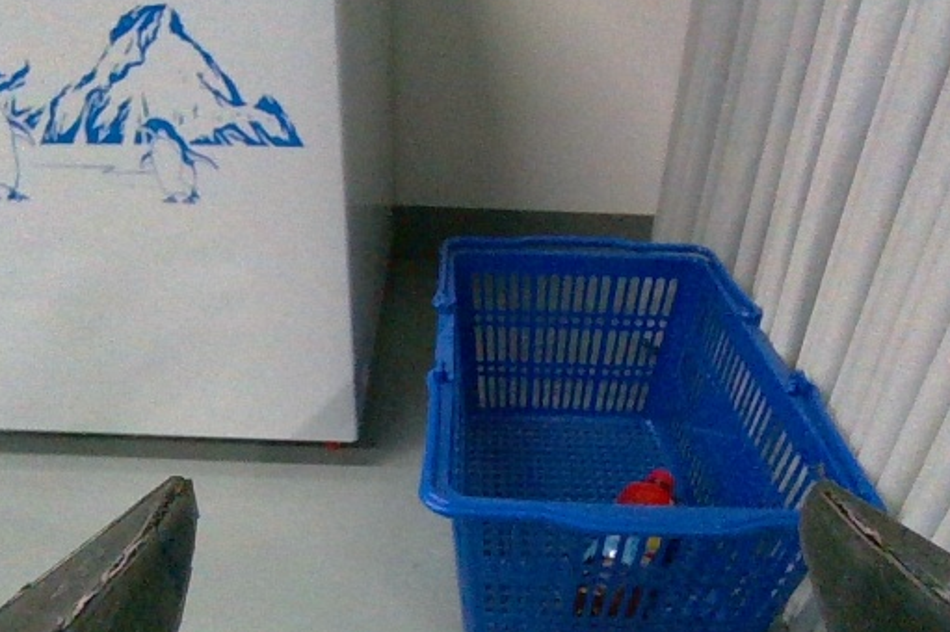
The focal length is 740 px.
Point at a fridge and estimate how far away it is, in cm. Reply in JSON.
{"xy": [116, 129], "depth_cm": 67.9}
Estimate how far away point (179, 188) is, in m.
0.709
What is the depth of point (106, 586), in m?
0.077
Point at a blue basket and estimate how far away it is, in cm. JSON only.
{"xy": [603, 361], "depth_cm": 96.0}
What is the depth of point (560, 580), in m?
0.629
